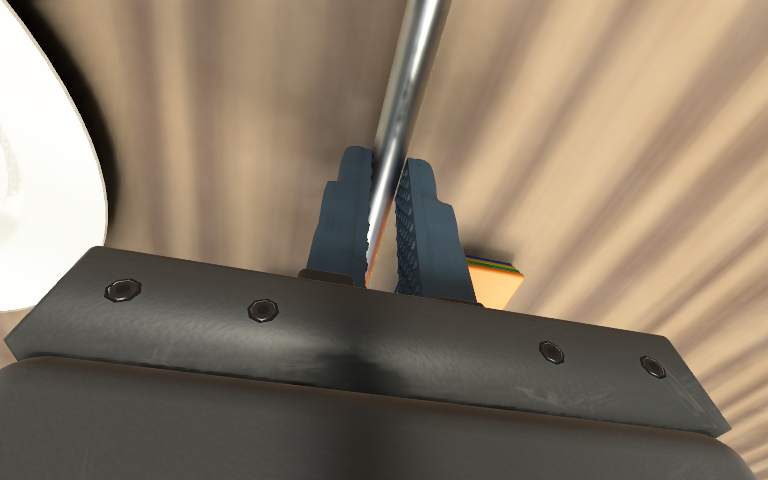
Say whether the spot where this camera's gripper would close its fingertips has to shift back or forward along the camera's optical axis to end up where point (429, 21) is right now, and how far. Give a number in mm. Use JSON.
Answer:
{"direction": "back", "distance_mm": 39}

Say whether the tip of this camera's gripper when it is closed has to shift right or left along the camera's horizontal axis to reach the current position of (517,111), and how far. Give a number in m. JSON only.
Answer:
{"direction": "right", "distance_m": 0.062}

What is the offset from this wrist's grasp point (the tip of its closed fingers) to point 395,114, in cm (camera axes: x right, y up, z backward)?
(0.4, 1.7, 2.0)

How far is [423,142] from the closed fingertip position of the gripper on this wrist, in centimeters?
4.2

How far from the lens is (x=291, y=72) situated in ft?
0.53

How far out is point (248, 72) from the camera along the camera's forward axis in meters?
0.16

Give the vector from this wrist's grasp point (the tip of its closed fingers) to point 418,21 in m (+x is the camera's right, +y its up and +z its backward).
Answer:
(0.010, 0.039, 0.038)

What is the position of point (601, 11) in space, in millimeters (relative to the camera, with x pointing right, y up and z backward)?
(86, 90, -147)

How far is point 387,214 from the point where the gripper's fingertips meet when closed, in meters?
0.02

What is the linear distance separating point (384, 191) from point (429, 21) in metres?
0.06

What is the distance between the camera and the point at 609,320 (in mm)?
267

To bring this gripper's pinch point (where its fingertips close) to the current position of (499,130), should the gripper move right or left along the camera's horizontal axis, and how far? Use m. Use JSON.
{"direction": "right", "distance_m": 0.055}

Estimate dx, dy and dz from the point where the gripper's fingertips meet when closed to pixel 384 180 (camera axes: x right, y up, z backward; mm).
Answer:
(0, -3, 4)

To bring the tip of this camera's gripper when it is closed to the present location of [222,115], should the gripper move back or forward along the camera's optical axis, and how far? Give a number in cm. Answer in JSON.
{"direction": "forward", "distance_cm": 2.2}

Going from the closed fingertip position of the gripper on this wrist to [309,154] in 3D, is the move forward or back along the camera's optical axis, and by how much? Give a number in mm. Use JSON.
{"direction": "forward", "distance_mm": 35}

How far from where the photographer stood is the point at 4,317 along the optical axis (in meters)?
0.26

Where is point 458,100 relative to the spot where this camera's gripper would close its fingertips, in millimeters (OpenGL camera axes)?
(34, 37, -18)

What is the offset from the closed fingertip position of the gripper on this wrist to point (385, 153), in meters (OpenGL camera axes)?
(0.000, 0.006, 0.011)
